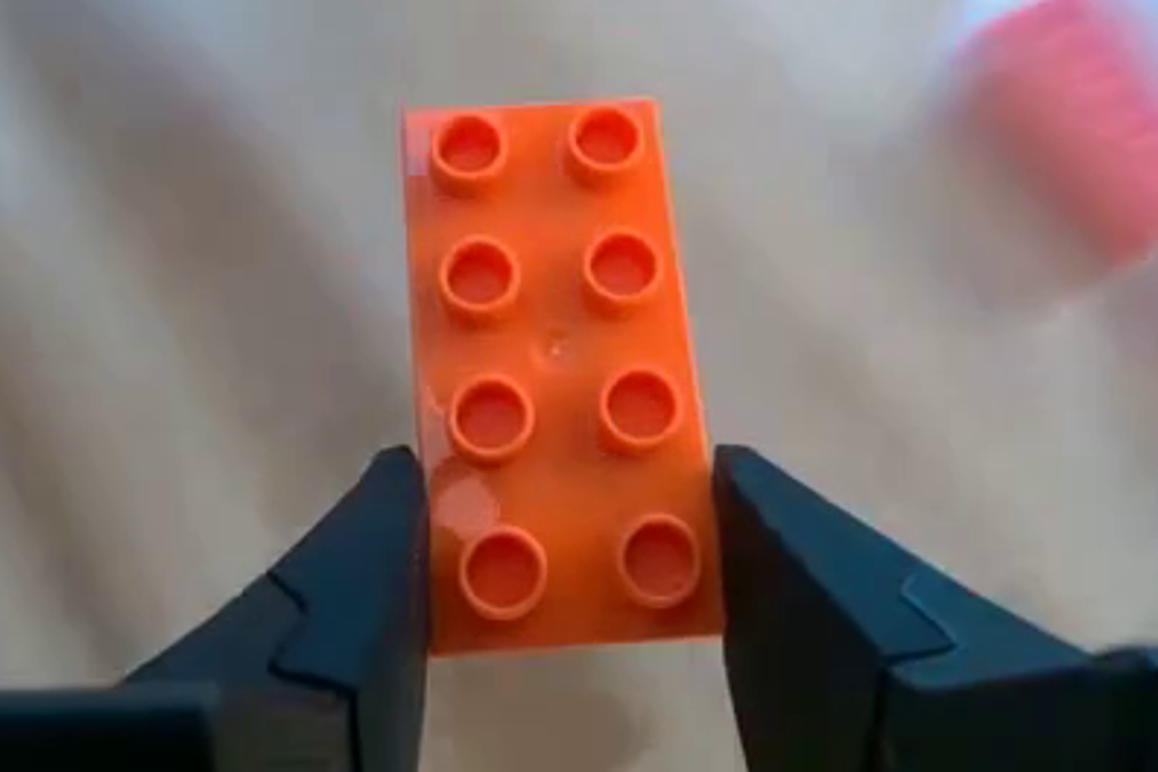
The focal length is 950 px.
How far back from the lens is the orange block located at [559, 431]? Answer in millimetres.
About 102 millimetres.
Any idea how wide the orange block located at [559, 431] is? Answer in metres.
About 0.030 metres.
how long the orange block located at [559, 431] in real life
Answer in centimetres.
About 6.3 centimetres.
